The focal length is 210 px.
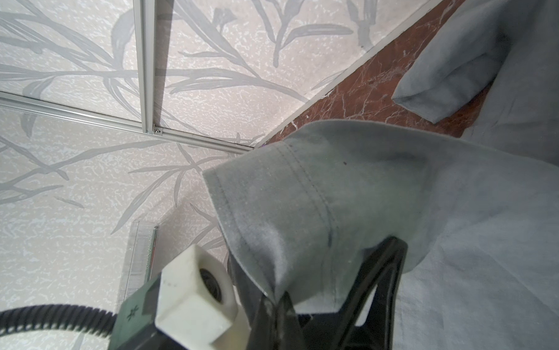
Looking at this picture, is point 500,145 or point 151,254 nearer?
point 500,145

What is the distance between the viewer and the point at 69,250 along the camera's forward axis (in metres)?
0.579

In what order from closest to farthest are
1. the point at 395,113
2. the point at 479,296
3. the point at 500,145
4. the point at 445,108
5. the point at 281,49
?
1. the point at 500,145
2. the point at 479,296
3. the point at 445,108
4. the point at 395,113
5. the point at 281,49

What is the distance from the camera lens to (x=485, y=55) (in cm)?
25.1

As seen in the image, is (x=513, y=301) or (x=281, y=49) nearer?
(x=513, y=301)

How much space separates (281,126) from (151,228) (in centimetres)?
50.0

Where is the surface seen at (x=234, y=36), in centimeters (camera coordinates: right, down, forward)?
(-8.9, -25.6, 41.6)

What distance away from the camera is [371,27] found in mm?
400

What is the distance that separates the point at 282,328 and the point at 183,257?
0.201 ft

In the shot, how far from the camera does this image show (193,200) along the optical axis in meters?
0.782

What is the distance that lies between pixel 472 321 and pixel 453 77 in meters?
0.267

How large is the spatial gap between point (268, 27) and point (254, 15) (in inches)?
1.29

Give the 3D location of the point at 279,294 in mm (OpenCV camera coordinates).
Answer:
(0, 45, 83)

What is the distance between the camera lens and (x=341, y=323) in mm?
101

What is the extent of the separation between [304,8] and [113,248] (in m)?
0.786

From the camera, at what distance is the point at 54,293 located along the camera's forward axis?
0.546 metres

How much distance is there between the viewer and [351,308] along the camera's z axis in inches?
4.09

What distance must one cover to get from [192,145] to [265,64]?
0.474 metres

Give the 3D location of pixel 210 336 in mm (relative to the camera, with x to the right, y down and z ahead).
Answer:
(-28, 61, 83)

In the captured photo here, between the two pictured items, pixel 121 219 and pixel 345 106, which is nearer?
pixel 345 106

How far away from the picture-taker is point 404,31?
364 mm

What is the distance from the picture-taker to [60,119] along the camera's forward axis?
2.044 feet

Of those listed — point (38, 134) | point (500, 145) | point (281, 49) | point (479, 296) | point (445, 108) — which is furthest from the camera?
point (38, 134)
